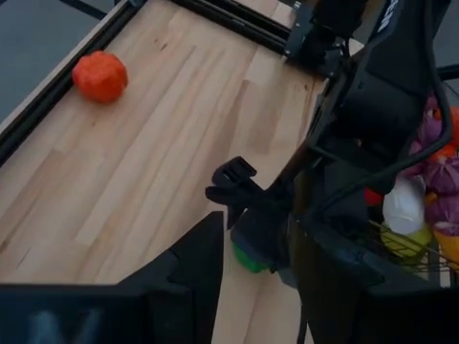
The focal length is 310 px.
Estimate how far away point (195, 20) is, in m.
0.648
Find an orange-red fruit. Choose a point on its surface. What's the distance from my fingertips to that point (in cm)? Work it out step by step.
Where the fingertips would meet: pixel (261, 229), depth ≈ 11.0 cm
Orange-red fruit: pixel (99, 75), depth ≈ 45.2 cm
Ahead = object depth − fingertip depth = 45.2 − 11.0 = 34.2 cm
Right of the fingertips ≈ -20.5 cm
Down from the fingertips ≈ -16.6 cm
Total distance = √(ahead² + right² + down²) = √(34.2² + (-20.5)² + (-16.6)²) = 43.2 cm
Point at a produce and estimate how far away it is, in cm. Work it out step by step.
Location: (450, 216)
Opposite edges: (450, 196), (450, 235)
Apparent size = 235 − 196 = 39 px
Physical size ≈ 4.3 cm
Distance from the camera = focal length × physical size / apparent size = 310 × 4.3 / 39 = 34.2 cm
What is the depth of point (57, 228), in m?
0.397
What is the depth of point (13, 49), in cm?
145.5
